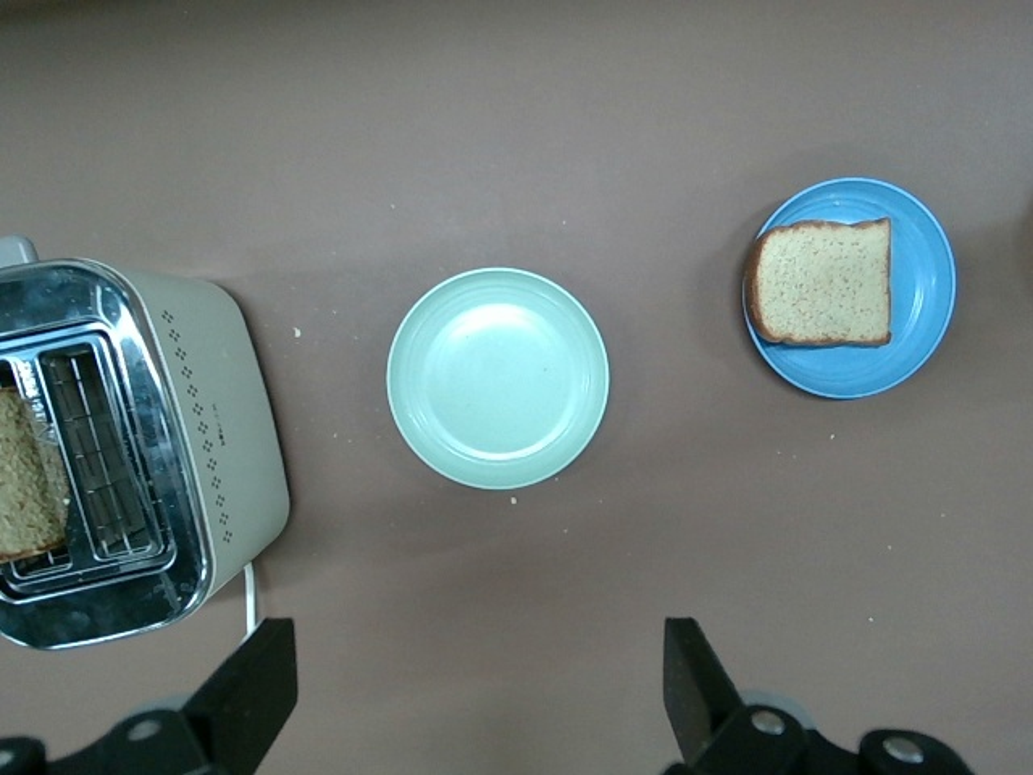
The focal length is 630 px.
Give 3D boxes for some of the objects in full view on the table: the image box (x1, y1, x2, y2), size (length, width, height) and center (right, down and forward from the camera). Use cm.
blue plate: [746, 178, 956, 399]; [19.7, 17.8, 2.3]; [30.7, -8.9, 57.1] cm
mint green plate: [387, 268, 609, 489]; [19.5, 19.4, 1.8]; [-1.6, -0.7, 57.3] cm

